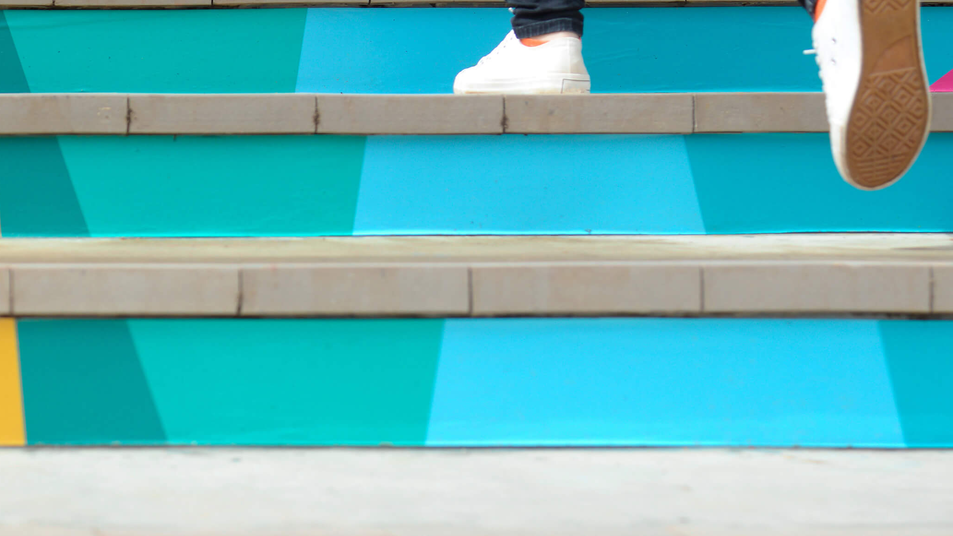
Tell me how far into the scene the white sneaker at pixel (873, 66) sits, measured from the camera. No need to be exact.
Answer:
I'd estimate 61 in.
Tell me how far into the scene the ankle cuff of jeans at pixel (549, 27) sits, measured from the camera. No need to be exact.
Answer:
I'd estimate 72 in.
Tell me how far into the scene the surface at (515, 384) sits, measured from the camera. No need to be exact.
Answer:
I'd estimate 61 in.
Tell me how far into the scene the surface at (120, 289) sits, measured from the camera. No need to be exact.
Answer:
I'd estimate 61 in.
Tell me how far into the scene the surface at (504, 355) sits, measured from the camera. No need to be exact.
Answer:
I'd estimate 61 in.
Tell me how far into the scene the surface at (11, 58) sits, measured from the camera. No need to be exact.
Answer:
I'd estimate 78 in.
